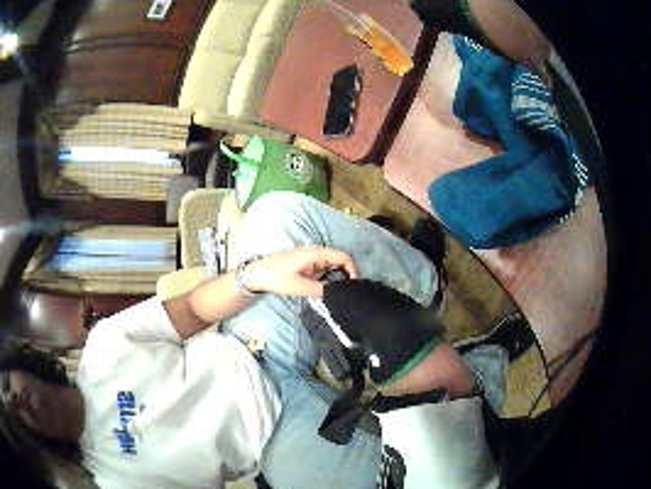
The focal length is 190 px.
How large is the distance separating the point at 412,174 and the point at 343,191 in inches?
25.87

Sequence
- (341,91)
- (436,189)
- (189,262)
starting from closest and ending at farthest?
(436,189) < (341,91) < (189,262)

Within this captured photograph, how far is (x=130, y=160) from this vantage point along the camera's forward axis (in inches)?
70.67

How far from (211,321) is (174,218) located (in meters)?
1.91

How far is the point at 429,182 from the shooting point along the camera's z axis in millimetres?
226

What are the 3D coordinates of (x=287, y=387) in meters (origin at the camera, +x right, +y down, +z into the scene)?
(-0.066, 0.305, 0.334)

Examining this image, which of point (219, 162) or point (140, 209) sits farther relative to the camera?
point (140, 209)

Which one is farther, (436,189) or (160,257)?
(160,257)

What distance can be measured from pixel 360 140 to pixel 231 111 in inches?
44.40

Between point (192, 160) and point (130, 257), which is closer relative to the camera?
point (192, 160)

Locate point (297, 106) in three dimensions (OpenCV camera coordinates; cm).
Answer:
(-6.1, -37.7, 43.4)

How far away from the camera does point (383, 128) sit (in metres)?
0.28

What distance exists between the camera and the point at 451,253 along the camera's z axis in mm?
570

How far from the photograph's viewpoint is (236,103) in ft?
2.89

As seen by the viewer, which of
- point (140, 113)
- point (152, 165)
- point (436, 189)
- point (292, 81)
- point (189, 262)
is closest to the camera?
point (436, 189)

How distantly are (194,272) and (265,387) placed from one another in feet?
3.19

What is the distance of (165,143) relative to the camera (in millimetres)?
2022

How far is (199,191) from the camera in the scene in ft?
2.74

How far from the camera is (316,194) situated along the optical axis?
0.85 m

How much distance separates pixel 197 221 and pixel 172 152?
2530 millimetres

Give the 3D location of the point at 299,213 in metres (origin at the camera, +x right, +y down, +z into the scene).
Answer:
(-0.043, -0.053, 0.323)

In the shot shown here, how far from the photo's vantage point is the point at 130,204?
218.7 cm

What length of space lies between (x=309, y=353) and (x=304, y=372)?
6.3 cm
